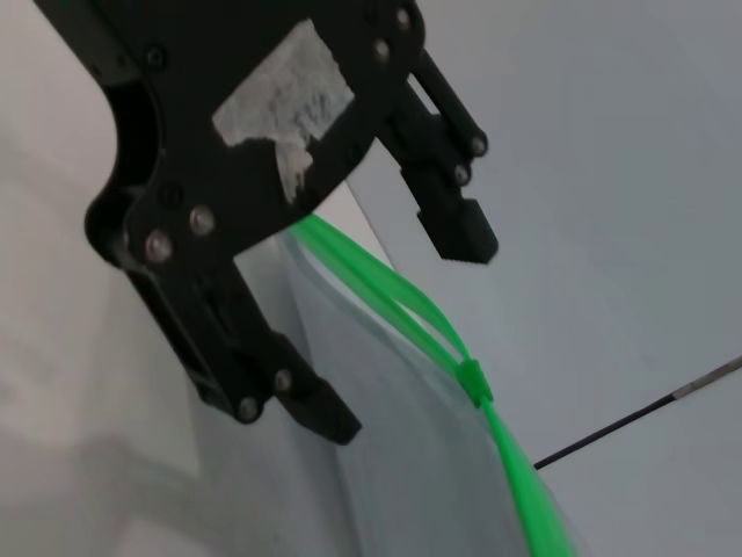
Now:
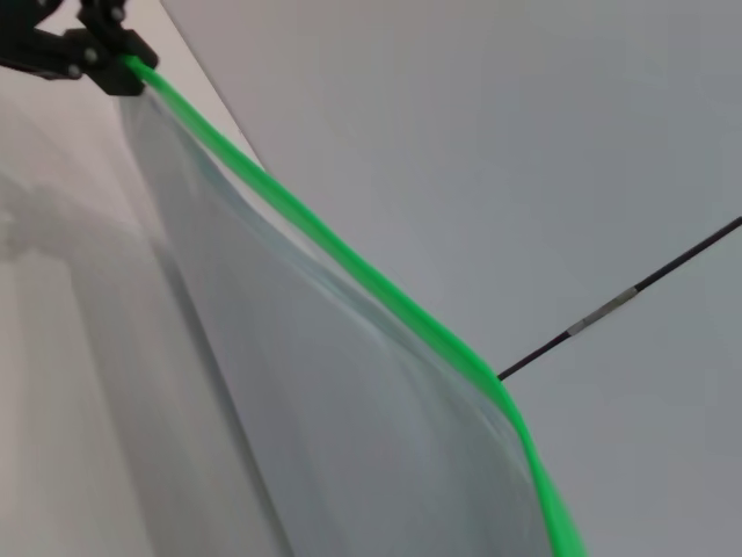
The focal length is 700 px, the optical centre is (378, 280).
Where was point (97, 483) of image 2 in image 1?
[192, 521]
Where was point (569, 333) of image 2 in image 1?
[675, 396]
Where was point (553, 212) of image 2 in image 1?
[661, 269]
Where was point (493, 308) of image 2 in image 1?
[588, 362]
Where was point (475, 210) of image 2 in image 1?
[575, 260]
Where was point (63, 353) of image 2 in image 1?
[164, 385]
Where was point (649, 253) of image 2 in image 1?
out of view
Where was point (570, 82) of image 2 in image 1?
[687, 137]
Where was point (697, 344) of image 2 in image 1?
out of view
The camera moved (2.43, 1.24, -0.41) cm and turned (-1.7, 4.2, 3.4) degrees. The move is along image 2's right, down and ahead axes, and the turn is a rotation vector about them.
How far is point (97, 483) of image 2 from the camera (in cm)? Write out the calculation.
In image 1: (192, 521)
Lens distortion: small
Without the rotation = (192, 521) rotated by (1.7, -4.2, -3.4) degrees = (152, 515)
Shift in x = 152 - 97 = 55 px
Pixels from centre = 152 - 378 = -226 px
Depth = (focal length · move right - pixels from centre · move ahead) / shift = (700 · 2.43 - (-226) · (-0.41)) / 55 = (1701 - 92.66) / 55 = 1608.34 / 55 = 29.2 cm
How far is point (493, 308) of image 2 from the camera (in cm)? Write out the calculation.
In image 1: (588, 362)
Lens distortion: small
Without the rotation = (588, 362) rotated by (1.7, -4.2, -3.4) degrees = (536, 329)
Shift in x = 536 - 493 = 43 px
Pixels from centre = 536 - 378 = 158 px
Depth = (focal length · move right - pixels from centre · move ahead) / shift = (700 · 2.43 - 158 · (-0.41)) / 43 = (1701 - (-64.78)) / 43 = 1765.78 / 43 = 41.1 cm
